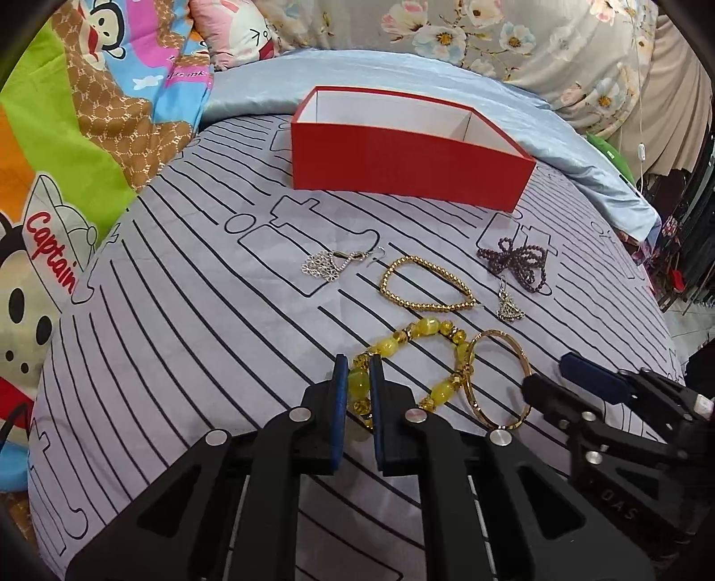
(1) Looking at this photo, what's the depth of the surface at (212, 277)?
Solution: 0.170 m.
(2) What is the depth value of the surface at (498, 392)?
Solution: 0.142 m.
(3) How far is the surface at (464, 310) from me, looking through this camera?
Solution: 0.175 m.
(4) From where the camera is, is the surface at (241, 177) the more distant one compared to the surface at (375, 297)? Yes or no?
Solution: Yes.
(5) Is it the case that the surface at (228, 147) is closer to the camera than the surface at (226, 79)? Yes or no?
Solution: Yes.
